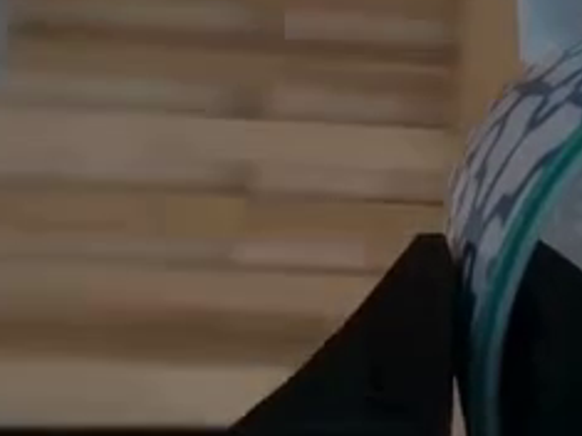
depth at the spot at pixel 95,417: 29.5 centimetres
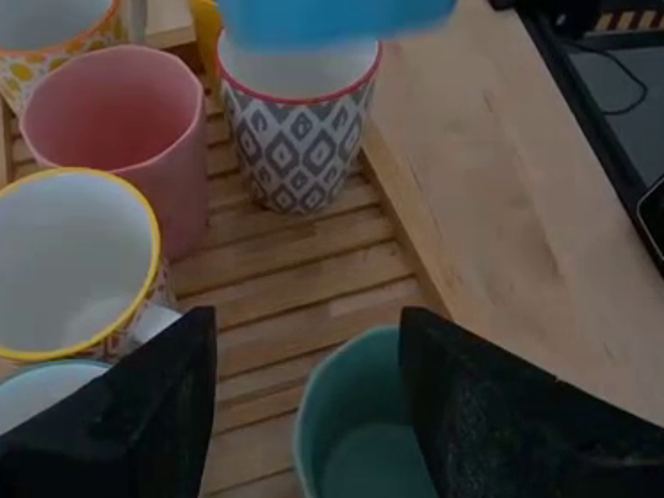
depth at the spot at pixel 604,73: 164.9 centimetres
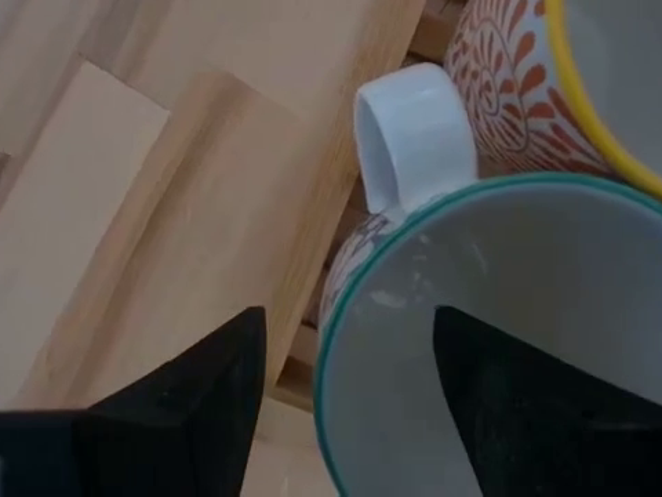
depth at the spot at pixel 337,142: 17.9 centimetres
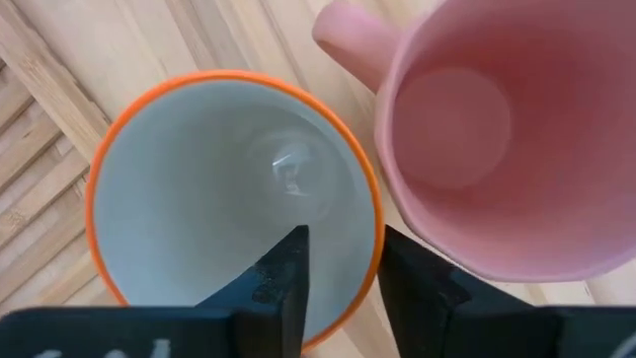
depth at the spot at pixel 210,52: 19.0 centimetres
